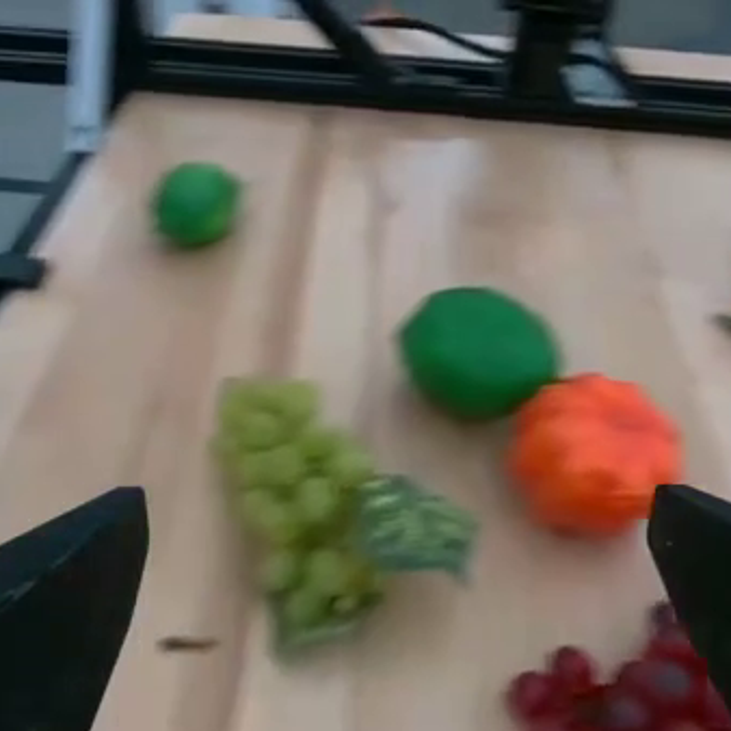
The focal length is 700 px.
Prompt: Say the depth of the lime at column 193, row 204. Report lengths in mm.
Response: Approximately 444 mm

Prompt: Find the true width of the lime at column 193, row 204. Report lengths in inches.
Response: Approximately 2 in

